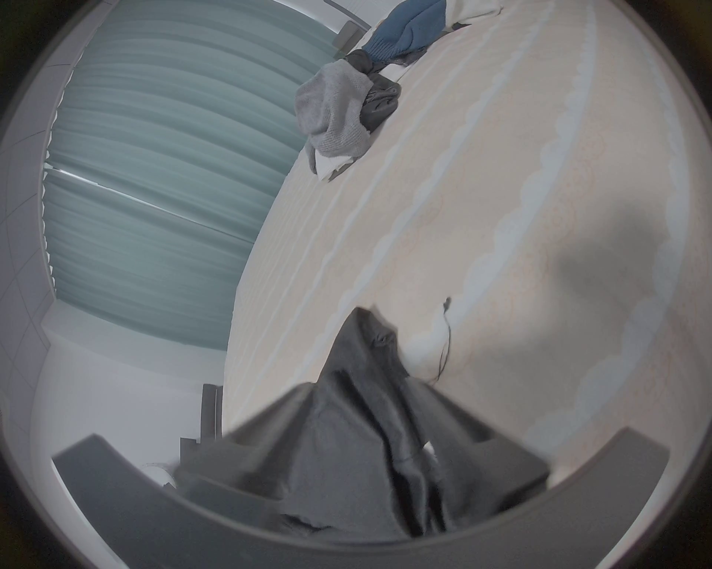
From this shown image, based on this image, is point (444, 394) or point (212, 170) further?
point (212, 170)

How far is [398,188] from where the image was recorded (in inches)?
6.33

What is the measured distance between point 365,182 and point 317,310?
159 mm

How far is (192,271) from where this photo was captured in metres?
1.389

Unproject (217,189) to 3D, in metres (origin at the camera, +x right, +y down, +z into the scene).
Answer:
(-0.983, -0.676, 1.099)

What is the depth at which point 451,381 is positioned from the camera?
0.283 ft

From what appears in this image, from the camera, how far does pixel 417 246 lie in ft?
0.419

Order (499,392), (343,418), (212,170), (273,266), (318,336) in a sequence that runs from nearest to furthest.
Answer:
(499,392) → (343,418) → (318,336) → (273,266) → (212,170)

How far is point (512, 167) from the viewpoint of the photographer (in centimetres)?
8.3

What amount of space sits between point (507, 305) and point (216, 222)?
5.559 feet

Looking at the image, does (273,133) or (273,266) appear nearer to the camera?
(273,266)

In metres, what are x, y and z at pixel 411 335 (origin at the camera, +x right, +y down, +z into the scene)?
(0.035, 0.031, 0.113)

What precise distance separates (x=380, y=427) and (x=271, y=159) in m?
1.508

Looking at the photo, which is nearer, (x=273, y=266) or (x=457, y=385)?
(x=457, y=385)

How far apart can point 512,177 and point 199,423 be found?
2.604 m

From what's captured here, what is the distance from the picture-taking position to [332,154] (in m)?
0.249

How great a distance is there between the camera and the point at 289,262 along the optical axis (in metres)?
0.354

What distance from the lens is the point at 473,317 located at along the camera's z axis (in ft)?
0.287

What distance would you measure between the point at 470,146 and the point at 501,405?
163 mm

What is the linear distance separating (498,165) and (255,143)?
147.8 cm

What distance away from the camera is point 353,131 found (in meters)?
0.207

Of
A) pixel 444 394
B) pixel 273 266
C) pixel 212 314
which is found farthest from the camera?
pixel 212 314

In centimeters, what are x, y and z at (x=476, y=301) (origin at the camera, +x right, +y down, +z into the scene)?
(6.2, 0.9, 8.9)
